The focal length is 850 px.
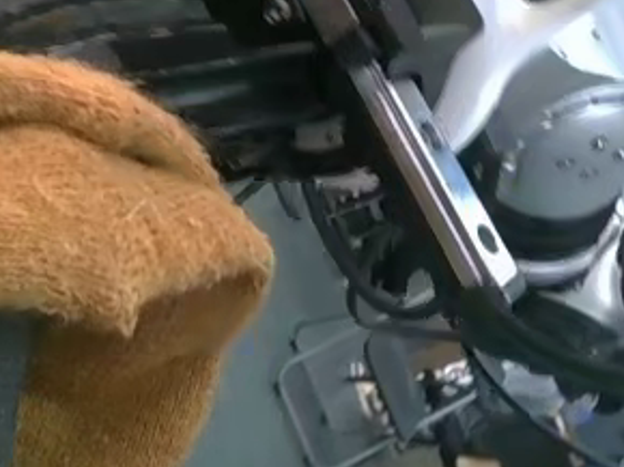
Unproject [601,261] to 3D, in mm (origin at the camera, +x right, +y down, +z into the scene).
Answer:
(96, 9, 289)

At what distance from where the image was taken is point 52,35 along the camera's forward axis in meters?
0.105

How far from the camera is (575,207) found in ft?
0.841

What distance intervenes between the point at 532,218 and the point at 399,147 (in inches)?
5.31

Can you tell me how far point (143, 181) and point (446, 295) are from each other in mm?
71

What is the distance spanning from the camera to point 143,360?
0.109 m

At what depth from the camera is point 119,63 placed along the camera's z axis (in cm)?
10.9

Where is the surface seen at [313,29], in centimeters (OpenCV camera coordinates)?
(0.0, -3.4, 13.9)

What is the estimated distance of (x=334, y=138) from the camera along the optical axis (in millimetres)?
151

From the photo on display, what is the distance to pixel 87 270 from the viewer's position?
74 millimetres

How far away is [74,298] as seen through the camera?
7.4cm

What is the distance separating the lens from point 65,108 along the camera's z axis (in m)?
0.079

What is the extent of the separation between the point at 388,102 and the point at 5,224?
82mm

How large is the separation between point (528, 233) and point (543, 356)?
0.122 m

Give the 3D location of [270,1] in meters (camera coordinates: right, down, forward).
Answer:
(-0.007, -0.037, 0.134)

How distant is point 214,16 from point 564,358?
0.090 m

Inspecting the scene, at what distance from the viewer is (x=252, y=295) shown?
0.110 meters

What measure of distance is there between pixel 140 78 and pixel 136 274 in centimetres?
4.1
